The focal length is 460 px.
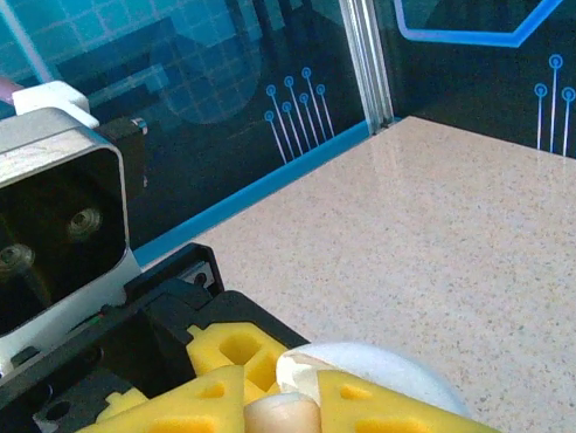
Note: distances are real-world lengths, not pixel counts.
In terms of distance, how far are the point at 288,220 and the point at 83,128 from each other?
0.576m

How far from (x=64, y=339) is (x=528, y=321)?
415 mm

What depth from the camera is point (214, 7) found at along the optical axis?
2.267 feet

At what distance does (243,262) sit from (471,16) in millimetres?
461

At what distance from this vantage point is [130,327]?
5.35 inches

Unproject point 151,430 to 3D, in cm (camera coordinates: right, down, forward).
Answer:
(-2.1, 3.3, 6.8)

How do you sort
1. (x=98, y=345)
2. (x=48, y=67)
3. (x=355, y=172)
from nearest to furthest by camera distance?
(x=98, y=345) → (x=48, y=67) → (x=355, y=172)

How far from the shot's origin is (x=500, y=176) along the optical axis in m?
0.617

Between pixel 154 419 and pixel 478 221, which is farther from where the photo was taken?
pixel 478 221

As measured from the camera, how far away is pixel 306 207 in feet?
2.268

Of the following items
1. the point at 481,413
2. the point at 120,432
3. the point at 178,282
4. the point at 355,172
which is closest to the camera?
the point at 120,432

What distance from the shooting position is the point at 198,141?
2.468 ft

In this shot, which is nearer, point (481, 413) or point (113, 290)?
point (113, 290)

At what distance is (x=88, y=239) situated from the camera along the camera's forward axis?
0.114m

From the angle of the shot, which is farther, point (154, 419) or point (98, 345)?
point (98, 345)

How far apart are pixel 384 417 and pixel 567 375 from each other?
382 millimetres

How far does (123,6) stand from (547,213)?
24.01 inches

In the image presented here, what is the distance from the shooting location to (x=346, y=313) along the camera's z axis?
497 mm

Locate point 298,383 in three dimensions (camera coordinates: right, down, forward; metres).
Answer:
(0.002, 0.038, 0.104)

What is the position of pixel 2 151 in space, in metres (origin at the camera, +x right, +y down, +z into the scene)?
(-0.060, -0.014, 0.094)

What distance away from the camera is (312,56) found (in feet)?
2.632

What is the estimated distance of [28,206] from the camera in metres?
0.095

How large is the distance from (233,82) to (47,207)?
0.684 m
